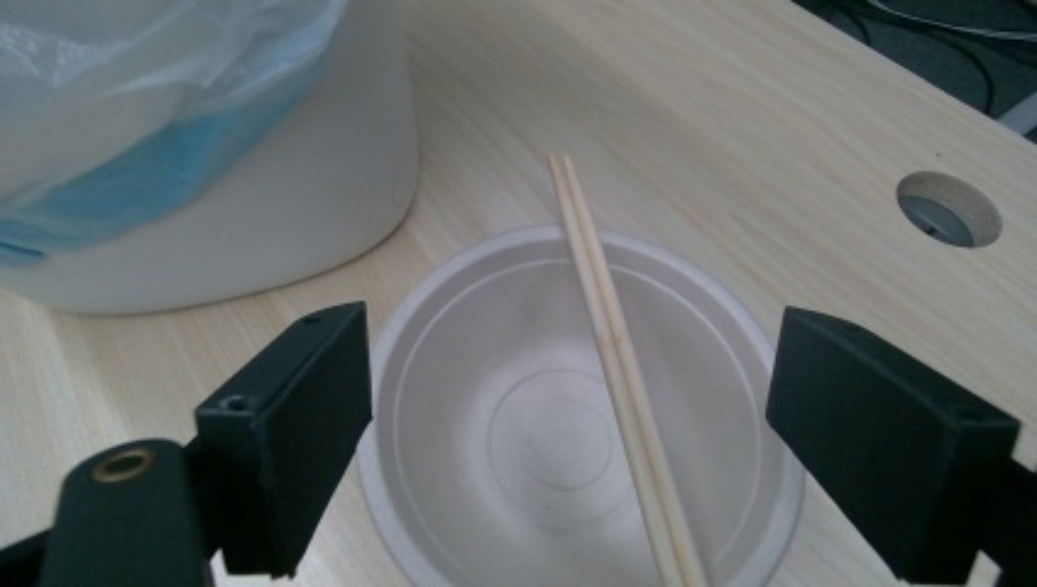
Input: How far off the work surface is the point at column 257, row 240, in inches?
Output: about 1.4 inches
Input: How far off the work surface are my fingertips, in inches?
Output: about 3.9 inches
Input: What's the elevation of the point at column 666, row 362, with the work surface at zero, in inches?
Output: about 0.7 inches
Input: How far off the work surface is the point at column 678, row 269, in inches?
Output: about 1.8 inches
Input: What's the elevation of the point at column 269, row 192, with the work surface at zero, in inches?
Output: about 2.3 inches
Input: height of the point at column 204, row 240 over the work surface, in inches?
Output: about 1.7 inches
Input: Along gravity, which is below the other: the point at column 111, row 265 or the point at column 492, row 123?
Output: the point at column 492, row 123
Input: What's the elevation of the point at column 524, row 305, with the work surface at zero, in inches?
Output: about 0.9 inches
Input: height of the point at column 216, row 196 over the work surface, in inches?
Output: about 2.5 inches
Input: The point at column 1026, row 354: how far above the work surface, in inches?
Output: about 0.0 inches
